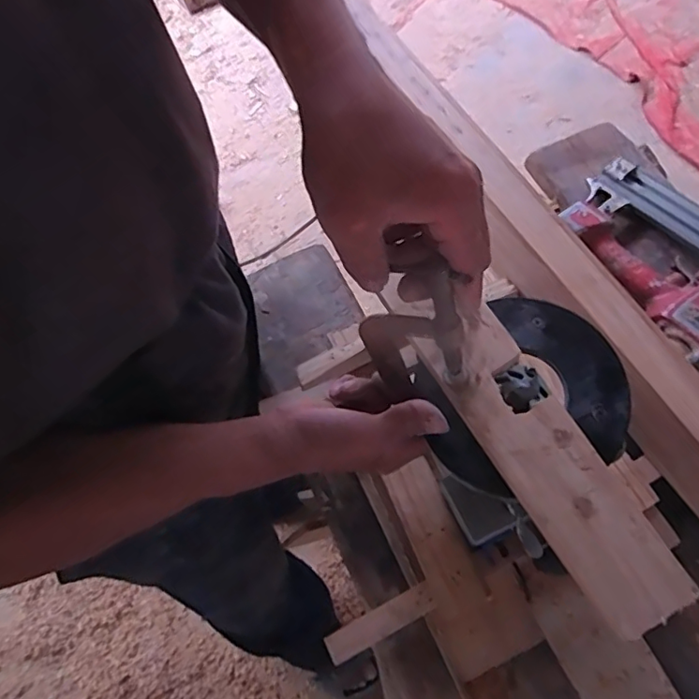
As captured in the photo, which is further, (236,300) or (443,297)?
(236,300)

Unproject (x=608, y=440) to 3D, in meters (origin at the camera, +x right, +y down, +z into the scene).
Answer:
(0.185, 0.065, 0.381)

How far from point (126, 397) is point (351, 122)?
0.803ft

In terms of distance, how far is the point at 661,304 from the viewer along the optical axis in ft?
1.96

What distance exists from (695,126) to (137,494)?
1.87 m

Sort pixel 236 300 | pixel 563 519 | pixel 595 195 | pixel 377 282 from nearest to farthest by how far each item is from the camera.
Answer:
1. pixel 377 282
2. pixel 563 519
3. pixel 236 300
4. pixel 595 195

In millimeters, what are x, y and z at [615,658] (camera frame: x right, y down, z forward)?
(514, 597, 1025)

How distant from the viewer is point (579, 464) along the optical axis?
355 mm

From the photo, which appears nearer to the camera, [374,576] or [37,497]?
[37,497]

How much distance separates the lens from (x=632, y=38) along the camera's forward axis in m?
1.79

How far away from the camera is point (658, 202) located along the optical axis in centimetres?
66.3

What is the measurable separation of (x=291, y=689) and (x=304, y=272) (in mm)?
840

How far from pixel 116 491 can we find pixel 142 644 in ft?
3.20

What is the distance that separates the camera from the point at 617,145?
0.75 meters

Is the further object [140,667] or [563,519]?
[140,667]

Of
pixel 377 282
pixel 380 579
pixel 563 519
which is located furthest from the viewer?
pixel 380 579

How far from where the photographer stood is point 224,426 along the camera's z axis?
39.9 centimetres

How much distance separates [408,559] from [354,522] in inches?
2.98

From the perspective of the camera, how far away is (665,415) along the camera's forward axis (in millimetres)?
484

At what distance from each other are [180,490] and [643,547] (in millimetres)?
297

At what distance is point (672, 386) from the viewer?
19.38 inches

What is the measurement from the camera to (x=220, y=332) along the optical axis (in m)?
0.42

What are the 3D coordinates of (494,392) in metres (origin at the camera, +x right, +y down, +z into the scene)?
(0.103, 0.030, 0.383)
